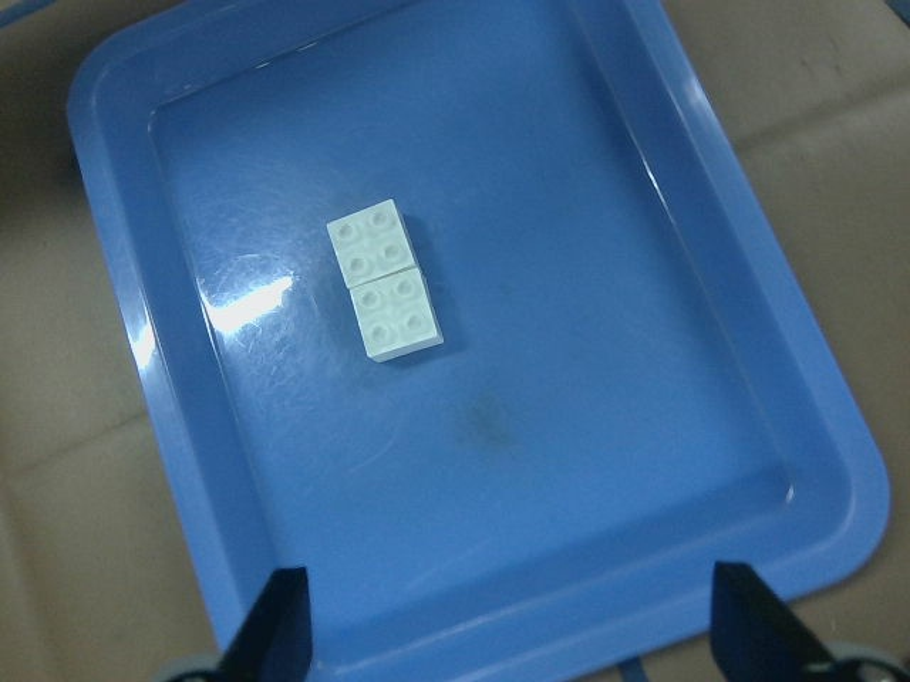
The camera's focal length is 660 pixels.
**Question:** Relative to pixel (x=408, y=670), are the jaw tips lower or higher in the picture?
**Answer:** The jaw tips are higher in the picture.

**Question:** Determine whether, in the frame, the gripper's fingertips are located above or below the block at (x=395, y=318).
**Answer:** The gripper's fingertips appear below the block at (x=395, y=318) in the frame.

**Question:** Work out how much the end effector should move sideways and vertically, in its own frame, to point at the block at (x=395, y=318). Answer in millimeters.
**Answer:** Move 39 mm left and 56 mm up.

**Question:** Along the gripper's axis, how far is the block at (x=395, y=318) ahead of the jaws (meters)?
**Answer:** 0.130 m.

